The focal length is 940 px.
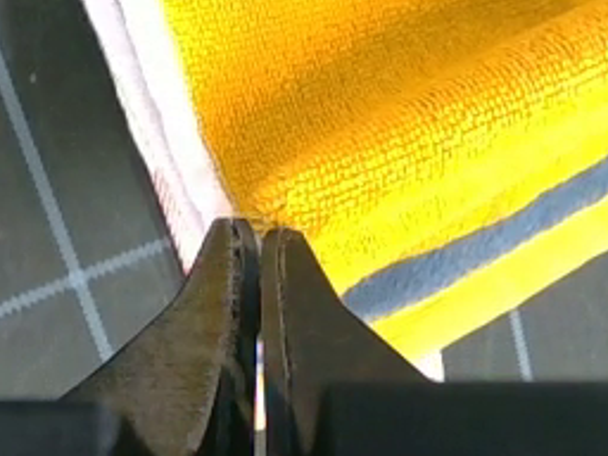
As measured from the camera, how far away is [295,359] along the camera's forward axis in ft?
0.305

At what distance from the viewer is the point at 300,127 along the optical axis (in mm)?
173

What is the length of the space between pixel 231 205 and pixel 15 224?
0.231 ft

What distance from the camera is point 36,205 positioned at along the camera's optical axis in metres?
0.208

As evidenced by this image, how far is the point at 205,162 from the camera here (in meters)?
0.169

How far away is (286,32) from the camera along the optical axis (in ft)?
0.600

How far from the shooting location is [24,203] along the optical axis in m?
0.207

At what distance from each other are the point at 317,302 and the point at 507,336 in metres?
0.170

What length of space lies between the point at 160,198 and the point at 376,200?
77mm

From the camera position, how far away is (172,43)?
175 millimetres

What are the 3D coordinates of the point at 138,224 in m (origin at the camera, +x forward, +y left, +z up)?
(0.219, 0.039, 0.001)

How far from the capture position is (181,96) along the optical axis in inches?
6.83

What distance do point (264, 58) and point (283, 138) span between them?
0.020 meters

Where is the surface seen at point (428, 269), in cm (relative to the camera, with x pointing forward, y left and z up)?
(22.7, -3.0, -1.0)

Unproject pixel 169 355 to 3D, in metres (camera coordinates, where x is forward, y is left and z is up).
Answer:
(0.094, 0.013, -0.012)

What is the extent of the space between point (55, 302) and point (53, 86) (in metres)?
0.050

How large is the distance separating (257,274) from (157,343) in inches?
1.28

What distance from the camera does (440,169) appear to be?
15.9cm
